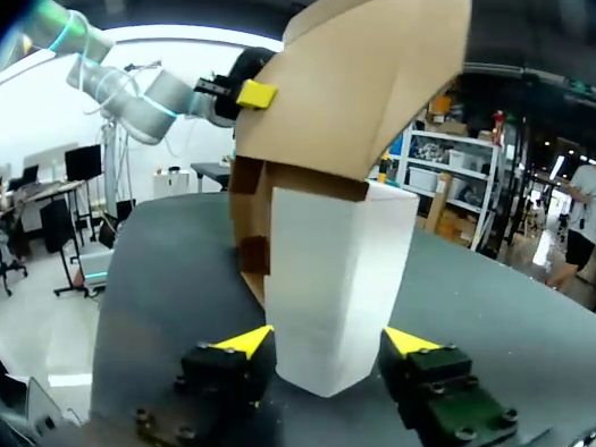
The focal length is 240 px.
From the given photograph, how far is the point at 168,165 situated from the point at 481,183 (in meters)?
3.679

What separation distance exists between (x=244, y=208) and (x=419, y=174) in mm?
2804

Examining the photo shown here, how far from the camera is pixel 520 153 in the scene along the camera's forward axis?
159.6 centimetres

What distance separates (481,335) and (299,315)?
230 mm

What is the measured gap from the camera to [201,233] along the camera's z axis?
0.415 meters

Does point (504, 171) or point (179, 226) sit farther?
point (504, 171)

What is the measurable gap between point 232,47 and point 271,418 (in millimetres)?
3718

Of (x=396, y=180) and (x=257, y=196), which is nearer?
(x=257, y=196)

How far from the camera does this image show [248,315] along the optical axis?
0.218 meters

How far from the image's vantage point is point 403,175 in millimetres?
2777

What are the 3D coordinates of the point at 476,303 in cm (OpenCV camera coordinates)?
(24.8, 11.1, 25.1)

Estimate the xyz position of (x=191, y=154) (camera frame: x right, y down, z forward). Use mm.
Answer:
(-1373, -879, 2736)

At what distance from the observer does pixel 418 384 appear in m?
0.059

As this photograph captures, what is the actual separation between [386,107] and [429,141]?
303.9cm

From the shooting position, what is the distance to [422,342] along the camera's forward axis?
0.083 m

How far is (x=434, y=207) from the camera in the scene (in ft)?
7.341

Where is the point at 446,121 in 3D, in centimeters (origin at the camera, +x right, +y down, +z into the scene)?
(163.1, -119.0, 212.8)

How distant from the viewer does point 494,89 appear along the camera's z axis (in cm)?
181.3

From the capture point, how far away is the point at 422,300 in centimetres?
26.2

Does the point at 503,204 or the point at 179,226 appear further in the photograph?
the point at 503,204

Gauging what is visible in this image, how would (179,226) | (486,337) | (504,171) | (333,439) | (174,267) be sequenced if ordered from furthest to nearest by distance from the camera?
(504,171) > (179,226) > (174,267) > (486,337) > (333,439)

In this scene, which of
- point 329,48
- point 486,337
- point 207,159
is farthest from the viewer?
point 207,159

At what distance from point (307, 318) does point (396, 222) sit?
0.215 feet
